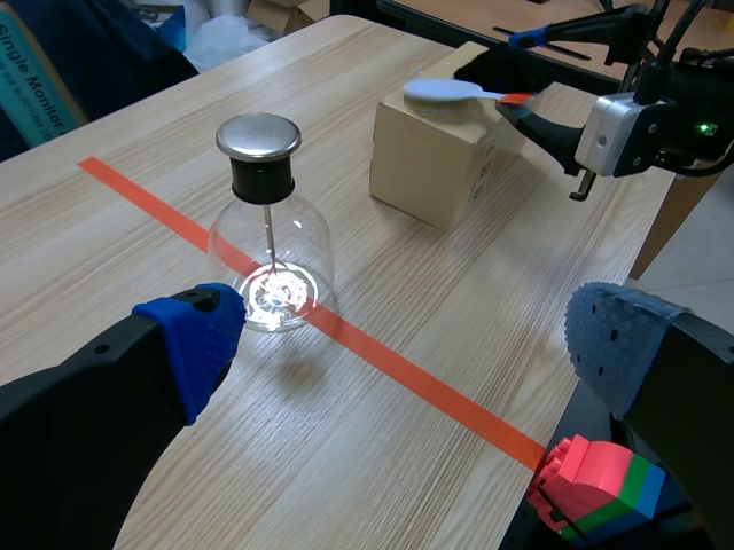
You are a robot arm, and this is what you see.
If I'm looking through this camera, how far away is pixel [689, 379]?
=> Depth: 7.9 centimetres.
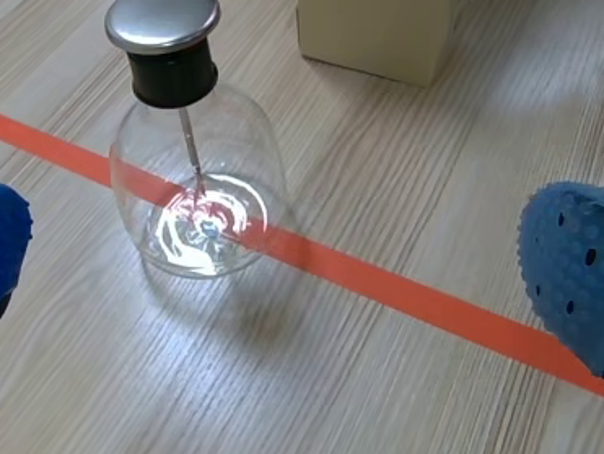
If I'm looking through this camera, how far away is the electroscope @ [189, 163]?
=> Depth: 30.4 centimetres.
